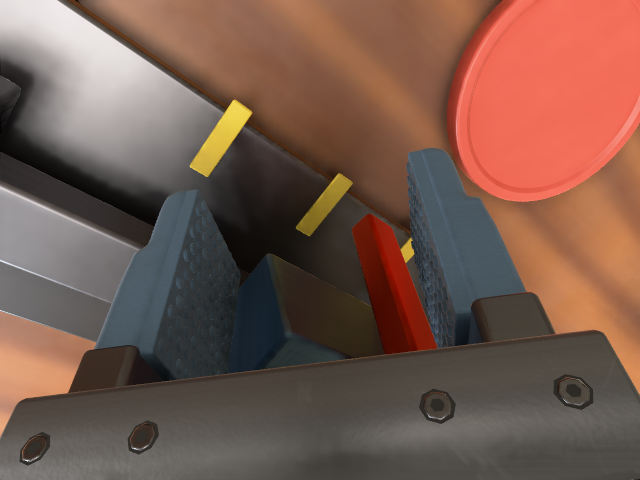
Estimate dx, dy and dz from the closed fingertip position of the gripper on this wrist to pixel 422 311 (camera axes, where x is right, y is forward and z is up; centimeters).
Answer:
(3.4, 0.3, -2.8)

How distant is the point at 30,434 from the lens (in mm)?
69

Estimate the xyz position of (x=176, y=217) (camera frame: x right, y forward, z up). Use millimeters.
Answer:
(-37, 112, 6)

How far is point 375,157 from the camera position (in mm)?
195

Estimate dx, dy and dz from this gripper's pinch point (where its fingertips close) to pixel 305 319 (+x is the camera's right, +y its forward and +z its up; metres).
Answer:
(-0.002, -0.011, -0.028)

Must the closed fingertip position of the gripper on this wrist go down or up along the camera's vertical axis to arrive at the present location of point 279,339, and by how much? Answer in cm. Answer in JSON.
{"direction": "down", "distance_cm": 3.1}

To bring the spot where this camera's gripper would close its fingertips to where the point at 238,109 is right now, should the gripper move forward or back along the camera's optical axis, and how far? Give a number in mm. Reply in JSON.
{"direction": "forward", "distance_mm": 22}

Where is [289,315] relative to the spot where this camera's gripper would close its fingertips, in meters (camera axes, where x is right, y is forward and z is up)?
(-0.006, -0.015, -0.026)

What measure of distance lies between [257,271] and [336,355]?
3.9cm

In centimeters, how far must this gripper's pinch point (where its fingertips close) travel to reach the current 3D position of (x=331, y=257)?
7.0

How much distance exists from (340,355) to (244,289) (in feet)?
0.134

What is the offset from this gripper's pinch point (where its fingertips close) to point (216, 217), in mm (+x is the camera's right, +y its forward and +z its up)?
(-40, 44, 3)

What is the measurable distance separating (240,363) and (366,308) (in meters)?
0.055

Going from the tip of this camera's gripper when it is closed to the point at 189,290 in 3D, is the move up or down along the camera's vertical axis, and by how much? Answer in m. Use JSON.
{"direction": "down", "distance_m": 0.018}

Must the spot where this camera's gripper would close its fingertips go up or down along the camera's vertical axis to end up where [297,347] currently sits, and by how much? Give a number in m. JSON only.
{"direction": "down", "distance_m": 0.034}

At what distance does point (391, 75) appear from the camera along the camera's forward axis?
0.584ft

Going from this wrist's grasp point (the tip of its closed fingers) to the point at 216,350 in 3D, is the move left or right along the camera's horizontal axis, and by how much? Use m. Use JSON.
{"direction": "left", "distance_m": 0.025}

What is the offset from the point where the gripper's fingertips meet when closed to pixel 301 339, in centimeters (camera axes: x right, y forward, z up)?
(-0.3, -2.0, -3.1)

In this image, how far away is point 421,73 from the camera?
0.181 m

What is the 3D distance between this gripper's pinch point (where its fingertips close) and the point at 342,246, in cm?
6.8
